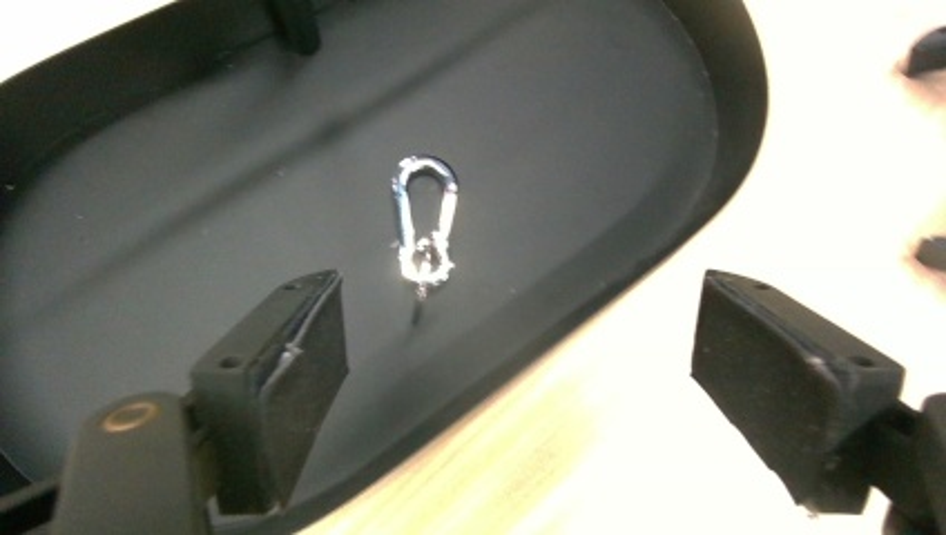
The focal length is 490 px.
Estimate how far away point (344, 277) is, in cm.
17.0
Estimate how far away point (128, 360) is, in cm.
15.3
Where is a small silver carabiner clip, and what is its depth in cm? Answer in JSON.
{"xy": [425, 261], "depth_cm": 17.6}
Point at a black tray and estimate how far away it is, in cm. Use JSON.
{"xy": [201, 148], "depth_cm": 17.0}
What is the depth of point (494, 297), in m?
0.178
